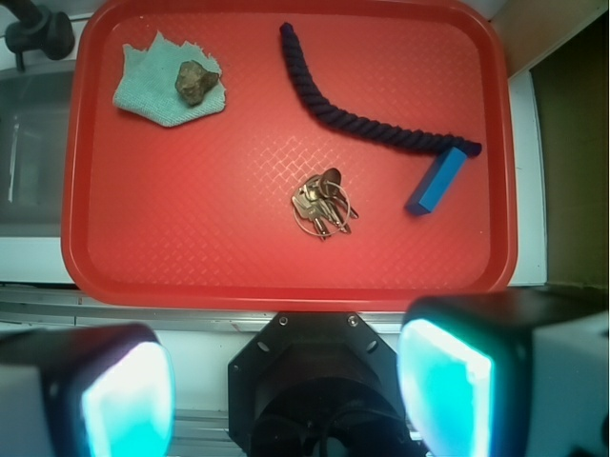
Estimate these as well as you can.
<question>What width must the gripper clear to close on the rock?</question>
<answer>27 millimeters</answer>
